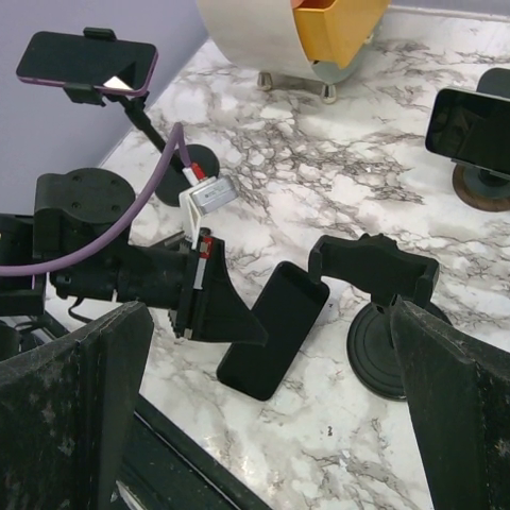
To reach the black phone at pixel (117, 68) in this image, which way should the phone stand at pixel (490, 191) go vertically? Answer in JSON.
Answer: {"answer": "up"}
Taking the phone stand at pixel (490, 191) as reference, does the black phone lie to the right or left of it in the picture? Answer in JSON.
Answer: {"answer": "left"}
